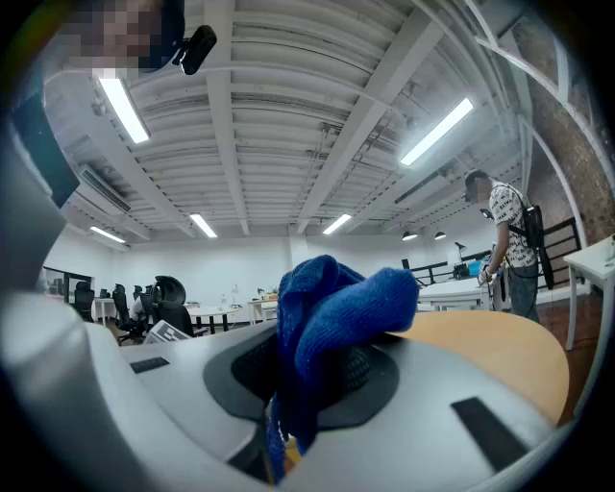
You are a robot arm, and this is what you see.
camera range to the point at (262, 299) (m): 3.4
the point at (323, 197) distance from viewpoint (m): 2.7
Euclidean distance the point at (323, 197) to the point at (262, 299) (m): 2.8
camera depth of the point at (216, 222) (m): 3.6
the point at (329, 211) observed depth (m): 3.8
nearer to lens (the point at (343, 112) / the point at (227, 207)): point at (343, 112)
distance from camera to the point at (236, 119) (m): 1.3
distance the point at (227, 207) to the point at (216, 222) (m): 0.9
